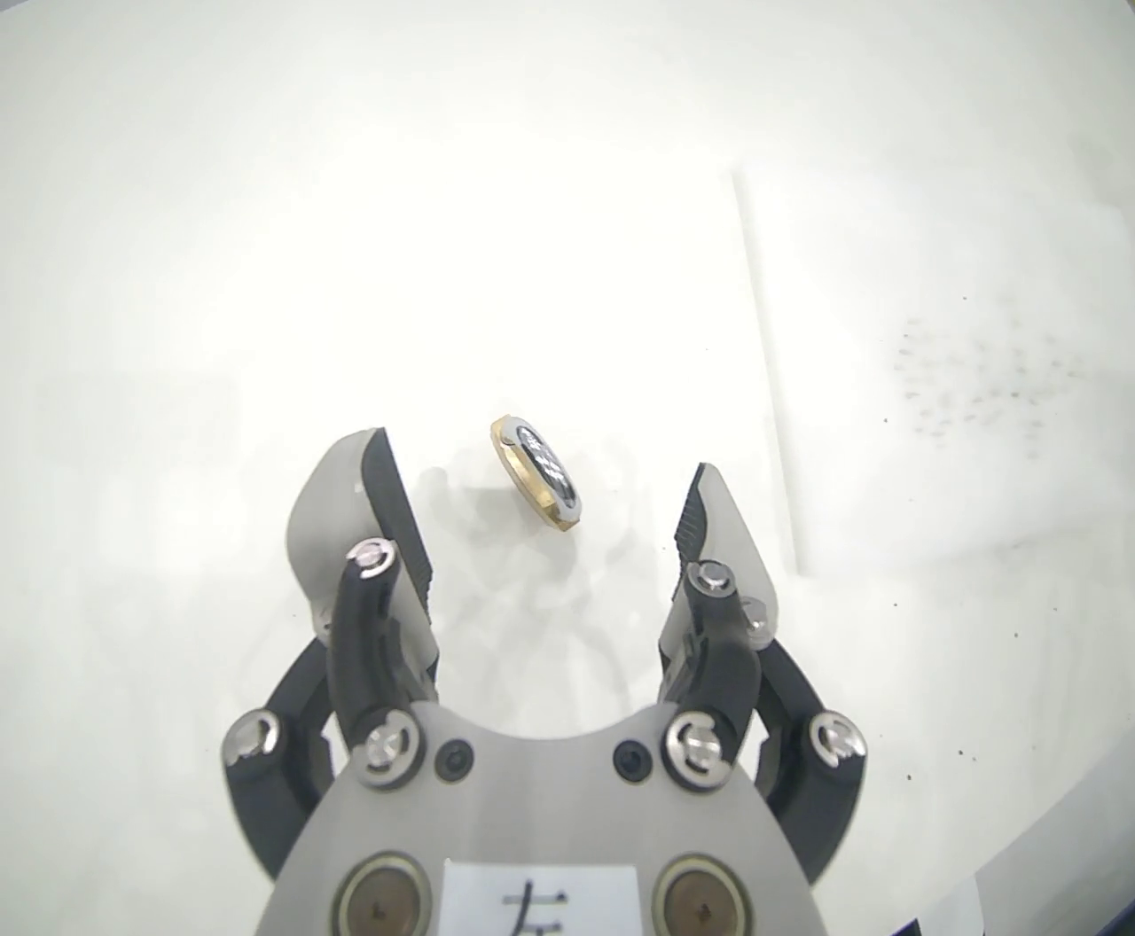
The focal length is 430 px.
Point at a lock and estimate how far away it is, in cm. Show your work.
Pixel: (536, 484)
Endpoints: (500, 418), (574, 525)
Apparent span = √((574 − 500)² + (525 − 418)²) = 130 px
Real span ≈ 4.5 cm
Depth = focal length × real span ÷ apparent span = 430 × 4.5 ÷ 130 = 14.9 cm
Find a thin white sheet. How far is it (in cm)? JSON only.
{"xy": [888, 264], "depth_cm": 20.4}
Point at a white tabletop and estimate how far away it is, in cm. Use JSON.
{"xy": [264, 222], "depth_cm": 16.9}
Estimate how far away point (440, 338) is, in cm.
17.6
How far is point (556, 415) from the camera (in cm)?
18.0
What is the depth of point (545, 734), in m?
0.171
